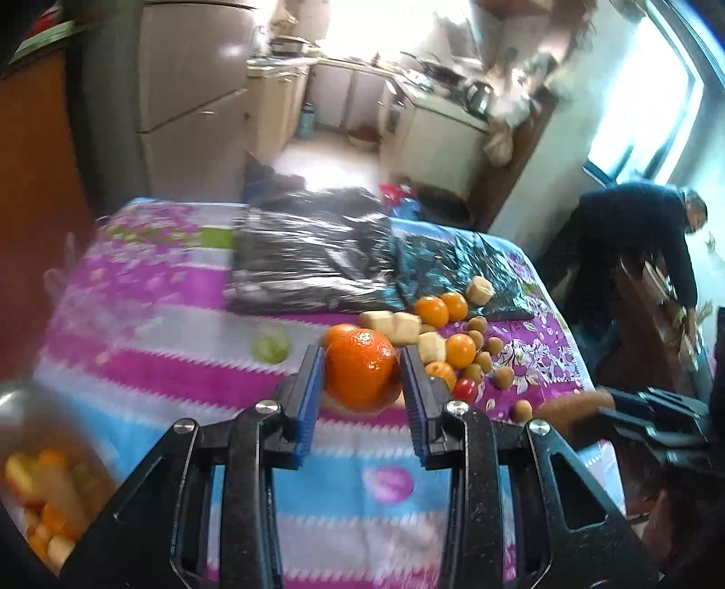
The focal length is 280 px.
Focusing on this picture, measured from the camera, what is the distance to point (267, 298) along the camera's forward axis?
10.96 inches

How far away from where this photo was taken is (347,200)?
1.386 ft

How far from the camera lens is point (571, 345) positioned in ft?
1.180

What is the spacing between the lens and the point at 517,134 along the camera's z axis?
106.3 centimetres

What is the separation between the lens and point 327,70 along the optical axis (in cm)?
203.7

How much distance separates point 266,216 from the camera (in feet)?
1.215

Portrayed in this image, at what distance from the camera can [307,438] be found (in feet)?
0.246

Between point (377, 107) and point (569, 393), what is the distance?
2.760m

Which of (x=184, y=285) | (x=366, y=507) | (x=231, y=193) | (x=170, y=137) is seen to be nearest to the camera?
(x=366, y=507)

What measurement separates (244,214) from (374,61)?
291.7cm

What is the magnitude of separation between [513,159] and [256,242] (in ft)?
4.410

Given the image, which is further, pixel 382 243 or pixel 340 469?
pixel 382 243

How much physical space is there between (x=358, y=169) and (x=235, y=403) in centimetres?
211.2

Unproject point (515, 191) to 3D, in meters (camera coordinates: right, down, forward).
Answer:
(0.800, -0.491, 1.190)

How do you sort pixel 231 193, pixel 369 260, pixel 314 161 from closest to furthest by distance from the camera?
pixel 369 260
pixel 231 193
pixel 314 161

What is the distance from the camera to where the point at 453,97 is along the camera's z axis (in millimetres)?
1472

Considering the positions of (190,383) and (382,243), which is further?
(382,243)

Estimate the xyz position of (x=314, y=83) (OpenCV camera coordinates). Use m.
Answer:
(-0.428, -1.985, 2.137)

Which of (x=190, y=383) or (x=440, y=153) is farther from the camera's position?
(x=440, y=153)

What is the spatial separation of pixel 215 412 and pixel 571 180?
170.9 centimetres

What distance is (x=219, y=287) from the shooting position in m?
0.291

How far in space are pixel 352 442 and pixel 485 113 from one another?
1.639m

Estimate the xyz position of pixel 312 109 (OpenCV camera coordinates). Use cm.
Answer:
(-42.0, -163.8, 214.0)
